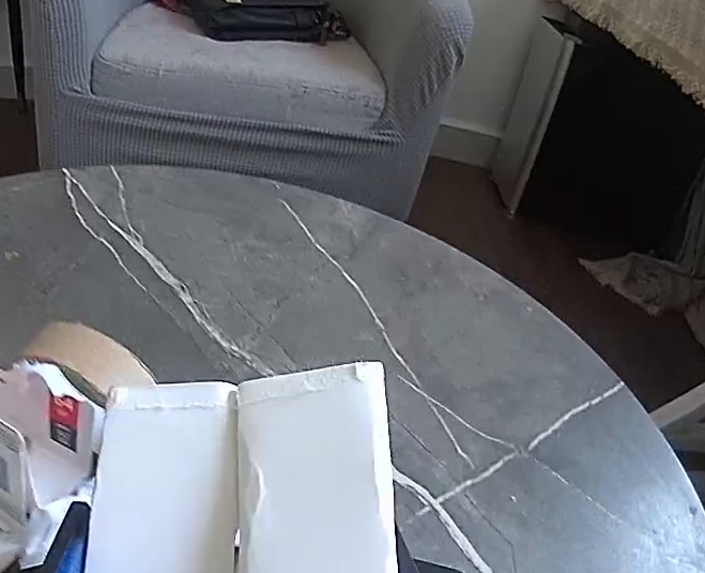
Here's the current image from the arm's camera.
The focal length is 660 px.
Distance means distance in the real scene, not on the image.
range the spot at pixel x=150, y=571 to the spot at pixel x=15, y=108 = 175 centimeters
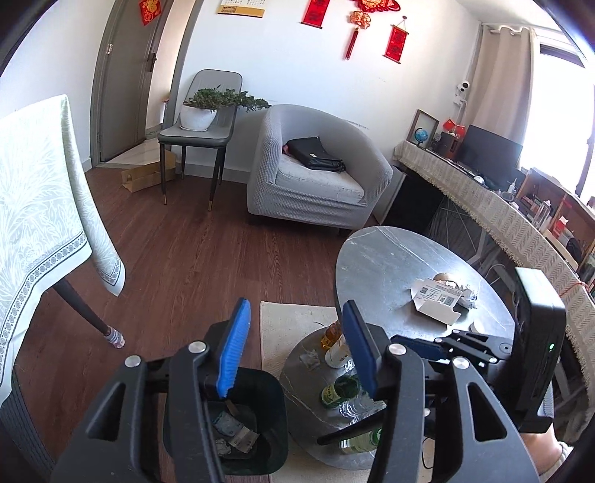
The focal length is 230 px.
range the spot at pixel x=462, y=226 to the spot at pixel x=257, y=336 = 162 centimeters
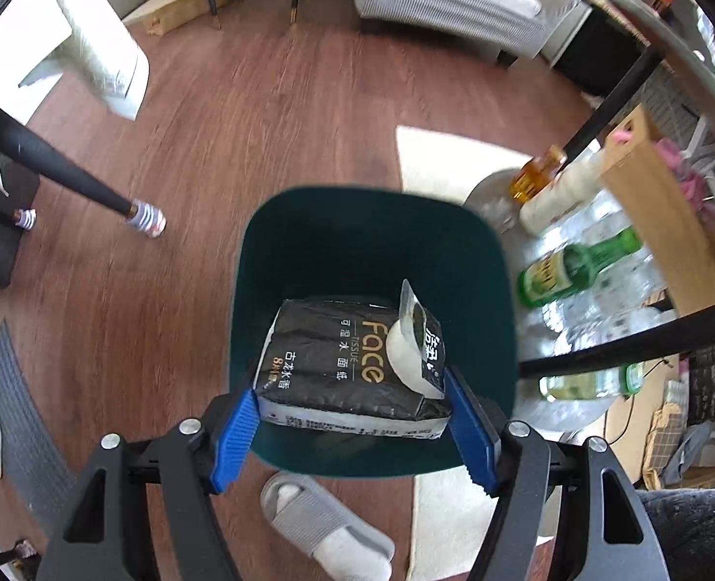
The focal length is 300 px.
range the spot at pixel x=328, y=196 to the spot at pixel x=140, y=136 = 69 centimeters
